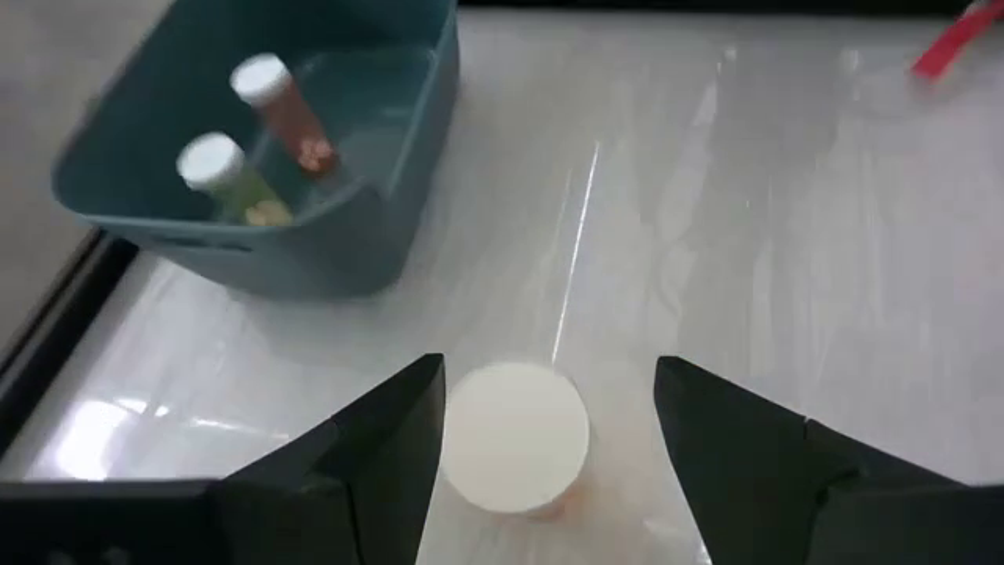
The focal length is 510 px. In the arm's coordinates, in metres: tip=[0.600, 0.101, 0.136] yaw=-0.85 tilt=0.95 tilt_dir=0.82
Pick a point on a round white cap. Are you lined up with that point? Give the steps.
Round white cap: at (518, 418)
Where the gripper would land if lowered vertically: (563, 434)
Error right in the picture ~ -0.012 m
Error up in the picture ~ 0.006 m
Picture right, in the arm's axes = (cos(yaw), sin(yaw)) = (cos(-0.85), sin(-0.85)) = (0.660, -0.751)
Picture up, in the arm's axes = (-sin(yaw), cos(yaw)) = (0.751, 0.660)
Move = error right * picture right + error up * picture up = -0.012 * (0.660, -0.751) + 0.006 * (0.751, 0.660) = (-0.003, 0.013) m
Target = tip + move = (0.600, 0.101) + (-0.003, 0.013) = (0.597, 0.114) m
Length of the move = sqrt((-0.003)**2 + 0.013**2) = 0.013 m
Lined up (within 0.02 m)? 0.013 < 0.02, so yes
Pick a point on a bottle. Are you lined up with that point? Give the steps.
Bottle: at (262, 83)
Where the gripper would land if lowered vertically: (563, 434)
Error right in the picture ~ -0.130 m
Error up in the picture ~ 0.169 m
Picture right, in the arm's axes = (cos(yaw), sin(yaw)) = (cos(-0.85), sin(-0.85)) = (0.660, -0.751)
Picture up, in the arm's axes = (-sin(yaw), cos(yaw)) = (0.751, 0.660)
Move = error right * picture right + error up * picture up = -0.130 * (0.660, -0.751) + 0.169 * (0.751, 0.660) = (0.041, 0.209) m
Target = tip + move = (0.600, 0.101) + (0.041, 0.209) = (0.641, 0.310) m
Length of the move = sqrt(0.041**2 + 0.209**2) = 0.213 m
Lined up (within 0.02 m)? 0.213 >= 0.02, so no
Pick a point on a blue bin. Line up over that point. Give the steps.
Blue bin: at (367, 49)
Where the gripper would land if lowered vertically: (563, 434)
Error right in the picture ~ -0.110 m
Error up in the picture ~ 0.267 m
Picture right, in the arm's axes = (cos(yaw), sin(yaw)) = (cos(-0.85), sin(-0.85)) = (0.660, -0.751)
Picture up, in the arm's axes = (-sin(yaw), cos(yaw)) = (0.751, 0.660)
Move = error right * picture right + error up * picture up = -0.110 * (0.660, -0.751) + 0.267 * (0.751, 0.660) = (0.128, 0.259) m
Target = tip + move = (0.600, 0.101) + (0.128, 0.259) = (0.728, 0.360) m
Length of the move = sqrt(0.128**2 + 0.259**2) = 0.289 m
Lined up before the move (within 0.02 m)? 0.289 >= 0.02, so no
